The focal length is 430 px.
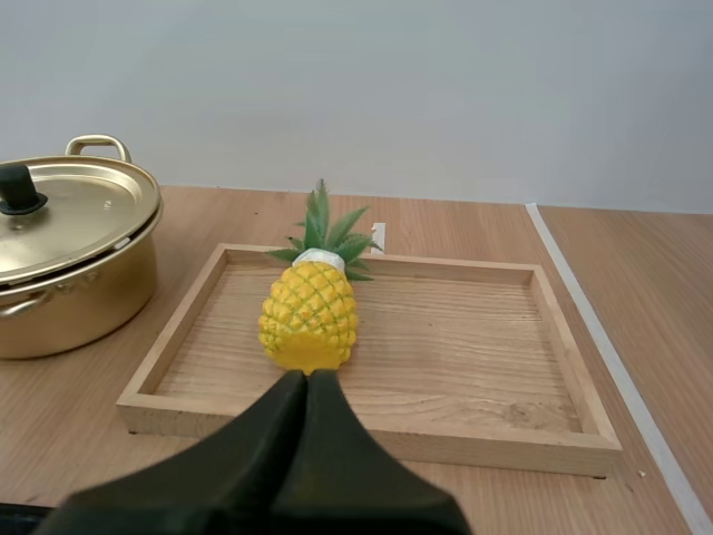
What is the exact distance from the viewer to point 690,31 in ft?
1.212

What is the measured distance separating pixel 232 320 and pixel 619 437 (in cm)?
25.4

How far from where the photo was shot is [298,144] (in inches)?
18.06

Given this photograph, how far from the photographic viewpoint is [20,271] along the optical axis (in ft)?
0.780

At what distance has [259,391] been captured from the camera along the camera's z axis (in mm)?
257

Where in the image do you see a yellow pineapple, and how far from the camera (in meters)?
[310,314], 0.234 meters

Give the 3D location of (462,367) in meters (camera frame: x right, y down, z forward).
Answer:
(0.066, 0.061, 0.275)

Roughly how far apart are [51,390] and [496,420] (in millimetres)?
269

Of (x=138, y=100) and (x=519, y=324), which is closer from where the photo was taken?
(x=519, y=324)

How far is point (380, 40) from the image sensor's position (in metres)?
0.392

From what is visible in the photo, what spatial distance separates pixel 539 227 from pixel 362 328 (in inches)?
9.45

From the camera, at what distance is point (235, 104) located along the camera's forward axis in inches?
17.24

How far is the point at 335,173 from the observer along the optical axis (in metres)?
0.475

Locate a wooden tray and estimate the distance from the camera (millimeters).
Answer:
(468, 334), 299 millimeters

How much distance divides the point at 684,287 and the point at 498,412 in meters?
0.236

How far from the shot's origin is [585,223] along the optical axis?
1.459ft

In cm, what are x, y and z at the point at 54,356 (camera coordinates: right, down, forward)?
(-20.5, 5.7, 28.7)

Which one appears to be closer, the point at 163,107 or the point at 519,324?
the point at 519,324
